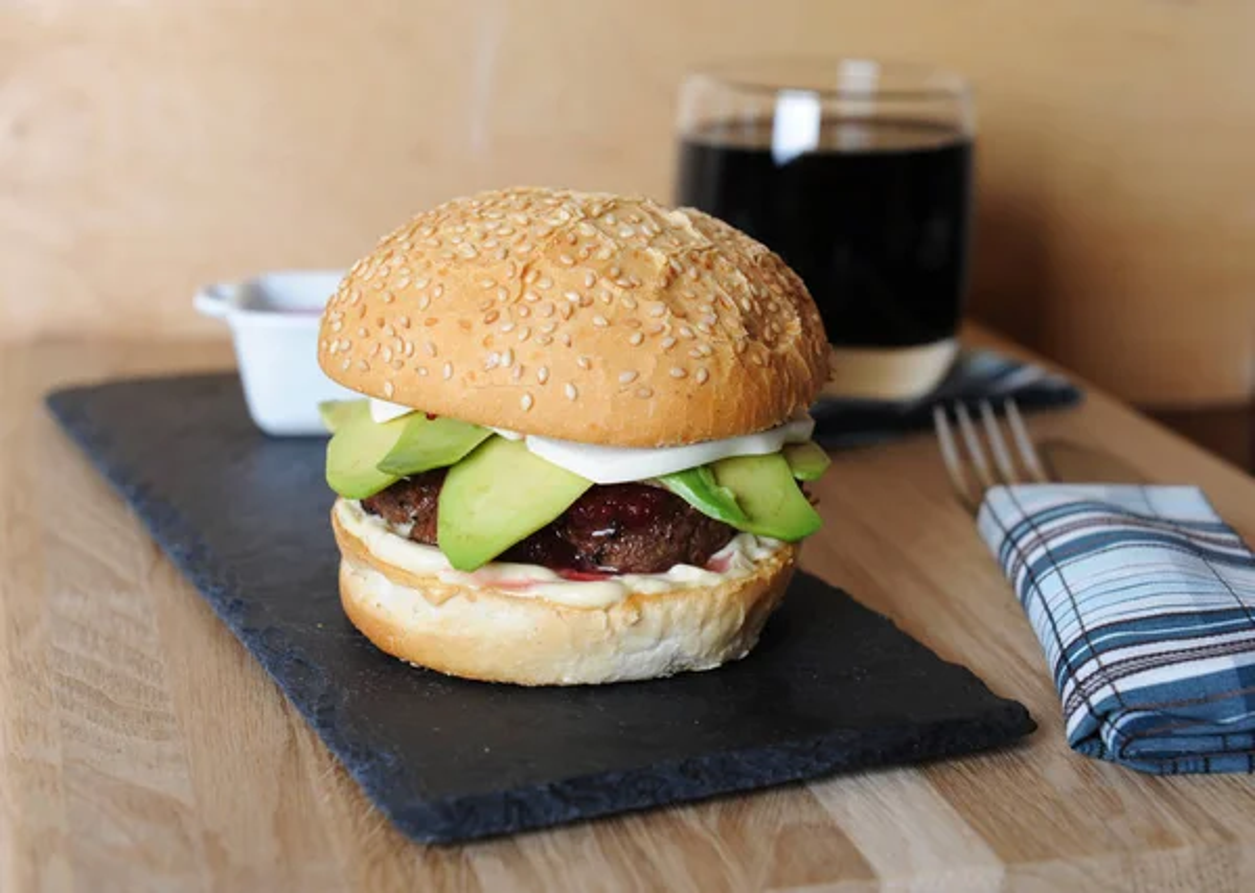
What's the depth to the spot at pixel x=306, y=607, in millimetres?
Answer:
The camera is separated from the spot at pixel x=306, y=607 by 589 mm.
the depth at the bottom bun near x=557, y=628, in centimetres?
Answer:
The depth of the bottom bun near x=557, y=628 is 54.0 cm.
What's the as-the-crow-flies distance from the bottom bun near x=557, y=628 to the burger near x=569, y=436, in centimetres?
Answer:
Measured point to point, the bottom bun near x=557, y=628 and the burger near x=569, y=436 are 4.1 cm apart.
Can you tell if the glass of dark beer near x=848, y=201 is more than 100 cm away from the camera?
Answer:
no
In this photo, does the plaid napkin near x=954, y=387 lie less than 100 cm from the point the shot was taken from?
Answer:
yes
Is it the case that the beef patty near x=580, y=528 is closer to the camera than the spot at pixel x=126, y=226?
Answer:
yes
